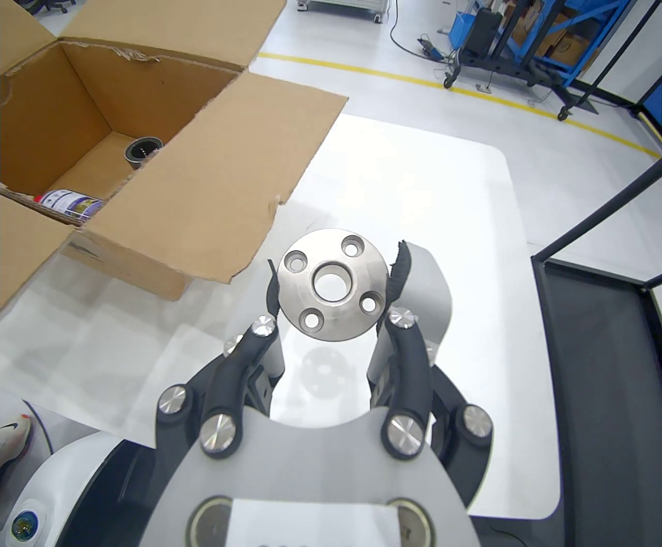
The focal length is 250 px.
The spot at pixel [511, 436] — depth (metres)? approximately 0.261m
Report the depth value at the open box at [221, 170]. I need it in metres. approximately 0.197m
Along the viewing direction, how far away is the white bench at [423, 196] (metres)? approximately 0.413m
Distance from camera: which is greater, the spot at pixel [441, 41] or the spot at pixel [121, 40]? the spot at pixel [441, 41]
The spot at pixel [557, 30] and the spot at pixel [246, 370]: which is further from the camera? the spot at pixel [557, 30]
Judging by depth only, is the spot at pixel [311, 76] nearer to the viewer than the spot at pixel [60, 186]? nope
